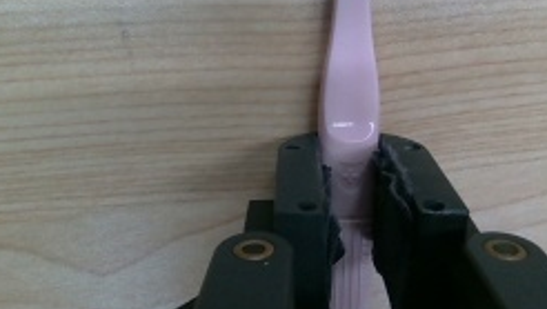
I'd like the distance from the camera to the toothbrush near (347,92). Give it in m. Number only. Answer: 0.092
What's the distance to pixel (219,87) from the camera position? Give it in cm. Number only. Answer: 10.1
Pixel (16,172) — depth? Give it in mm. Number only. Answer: 103
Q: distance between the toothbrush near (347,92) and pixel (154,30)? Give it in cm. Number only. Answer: 4.0
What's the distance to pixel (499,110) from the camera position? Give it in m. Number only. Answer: 0.107
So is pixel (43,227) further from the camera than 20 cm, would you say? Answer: no
